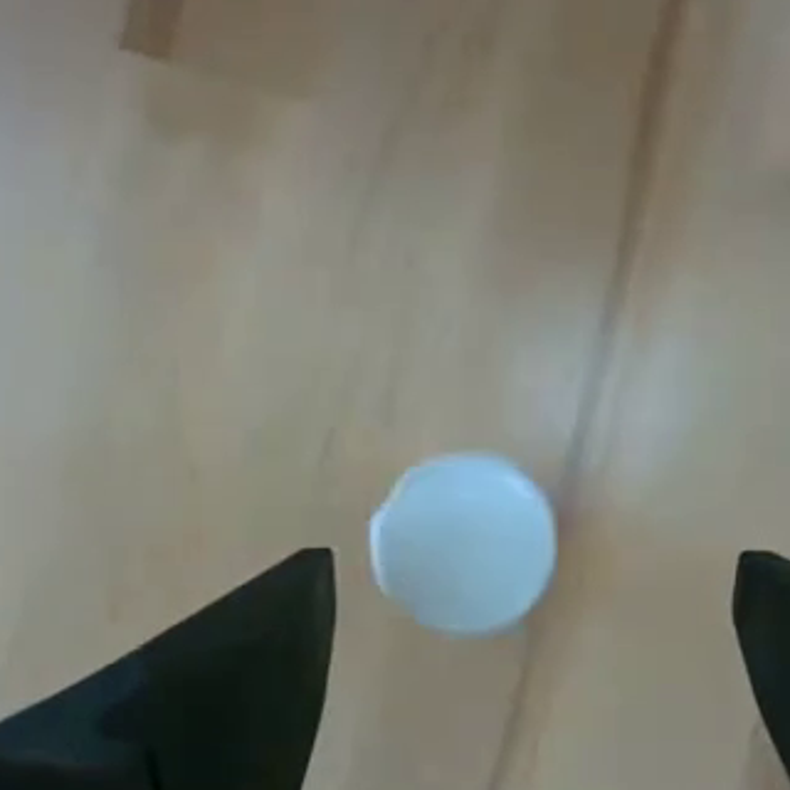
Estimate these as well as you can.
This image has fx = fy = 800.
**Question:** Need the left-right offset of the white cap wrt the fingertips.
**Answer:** It's 1.1 cm to the left.

